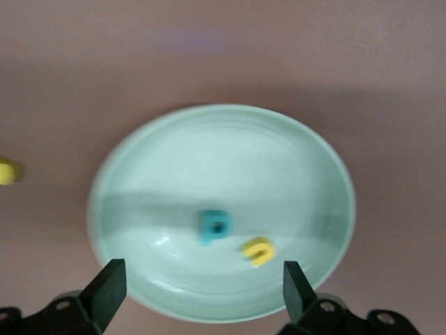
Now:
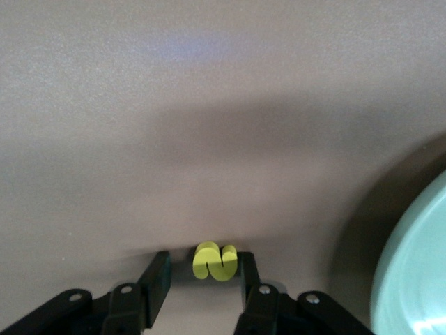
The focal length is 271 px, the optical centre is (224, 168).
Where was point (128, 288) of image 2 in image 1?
on the gripper
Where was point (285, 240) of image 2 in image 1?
[50, 163]
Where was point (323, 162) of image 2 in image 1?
[75, 109]
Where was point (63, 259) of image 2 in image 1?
out of view
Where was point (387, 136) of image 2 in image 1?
[123, 100]
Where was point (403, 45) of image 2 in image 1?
[132, 32]
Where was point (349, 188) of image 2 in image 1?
[97, 134]
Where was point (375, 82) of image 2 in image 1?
[112, 56]
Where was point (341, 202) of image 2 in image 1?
[91, 143]
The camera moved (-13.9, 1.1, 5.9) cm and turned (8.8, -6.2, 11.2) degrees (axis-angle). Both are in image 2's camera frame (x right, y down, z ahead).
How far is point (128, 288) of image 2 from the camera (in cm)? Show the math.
In image 1: it moves with the camera, so can't triangulate
Estimated depth ≈ 11.5 cm
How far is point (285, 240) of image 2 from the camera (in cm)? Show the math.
In image 1: (50, 163)
Lens distortion: small
With the camera's turn undone = (50, 163) rotated by (-8.8, 6.2, -11.2) degrees = (92, 234)
Disparity in x = 92 − 285 = -193 px
Pixels from centre = 92 − 224 = -132 px
Depth = (focal length × move right − pixels from centre × move ahead) ÷ disparity = (271 × (-13.9) − (-132) × 5.9) ÷ (-193) = (-3766.9 − (-778.8)) ÷ (-193) = -2988.1 ÷ (-193) = 15.5 cm
